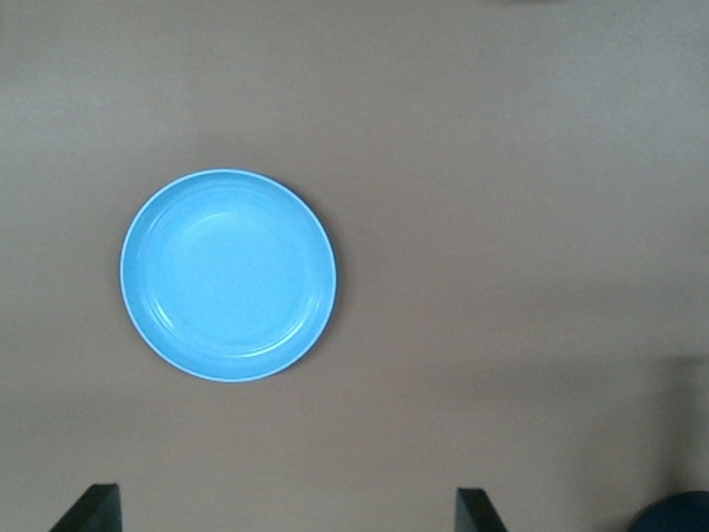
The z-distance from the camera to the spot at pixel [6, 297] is 54.0 centimeters.
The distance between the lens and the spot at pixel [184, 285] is 53.8 centimeters.
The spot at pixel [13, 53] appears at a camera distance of 50.7 centimeters.
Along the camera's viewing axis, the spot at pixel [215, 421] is 56.5 centimeters out.
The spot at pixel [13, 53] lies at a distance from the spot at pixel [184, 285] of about 25.8 centimeters.
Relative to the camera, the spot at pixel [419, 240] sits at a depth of 54.2 centimeters.
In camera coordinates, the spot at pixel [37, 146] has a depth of 52.0 centimeters.
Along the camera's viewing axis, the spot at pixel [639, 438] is 57.7 centimeters out.
